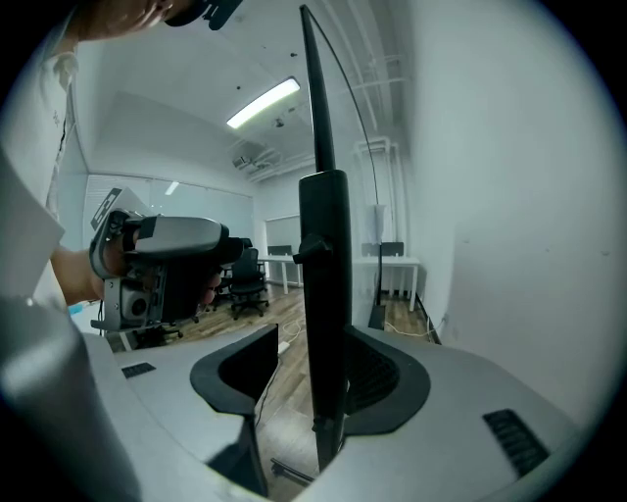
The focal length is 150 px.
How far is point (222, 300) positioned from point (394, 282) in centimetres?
329.1

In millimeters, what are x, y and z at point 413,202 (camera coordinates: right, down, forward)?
(1808, -836, 2289)

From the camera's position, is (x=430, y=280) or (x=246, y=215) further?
(x=246, y=215)

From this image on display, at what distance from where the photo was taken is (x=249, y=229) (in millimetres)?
3627

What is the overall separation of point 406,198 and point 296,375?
118.80 inches

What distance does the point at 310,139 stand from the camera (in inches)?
116.32

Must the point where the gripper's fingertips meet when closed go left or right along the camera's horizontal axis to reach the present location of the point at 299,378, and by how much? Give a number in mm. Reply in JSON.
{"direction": "left", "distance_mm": 108}

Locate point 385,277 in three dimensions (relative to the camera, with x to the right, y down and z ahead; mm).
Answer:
(1345, 535, 2557)

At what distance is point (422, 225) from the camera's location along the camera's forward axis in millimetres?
1997

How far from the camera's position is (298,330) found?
5.685ft

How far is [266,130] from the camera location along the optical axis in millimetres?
2638

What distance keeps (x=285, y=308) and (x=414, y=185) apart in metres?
3.133

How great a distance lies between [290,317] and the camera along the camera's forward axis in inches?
81.70

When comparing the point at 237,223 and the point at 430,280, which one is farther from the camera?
the point at 237,223

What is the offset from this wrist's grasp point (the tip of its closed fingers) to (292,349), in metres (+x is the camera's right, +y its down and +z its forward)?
(-0.211, 1.021, 1.293)

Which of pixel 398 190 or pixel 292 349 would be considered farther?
pixel 398 190

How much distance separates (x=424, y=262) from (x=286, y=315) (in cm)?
224.5

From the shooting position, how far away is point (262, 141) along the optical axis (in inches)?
115.43

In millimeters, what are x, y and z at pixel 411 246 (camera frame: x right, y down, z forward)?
(1759, -45, 2346)

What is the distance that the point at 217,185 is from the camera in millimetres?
2811

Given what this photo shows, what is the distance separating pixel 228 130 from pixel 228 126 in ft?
0.382

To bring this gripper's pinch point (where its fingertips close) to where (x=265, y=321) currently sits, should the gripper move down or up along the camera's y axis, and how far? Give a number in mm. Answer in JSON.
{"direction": "down", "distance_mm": 976}

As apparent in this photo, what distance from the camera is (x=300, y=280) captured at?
11.857 feet

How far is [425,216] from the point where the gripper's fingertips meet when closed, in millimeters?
2435

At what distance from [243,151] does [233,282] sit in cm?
317.9

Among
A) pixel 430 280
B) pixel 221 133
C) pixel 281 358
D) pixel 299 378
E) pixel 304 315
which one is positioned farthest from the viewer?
pixel 221 133

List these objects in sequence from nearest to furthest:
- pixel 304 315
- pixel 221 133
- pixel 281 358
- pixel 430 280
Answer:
pixel 281 358, pixel 430 280, pixel 304 315, pixel 221 133
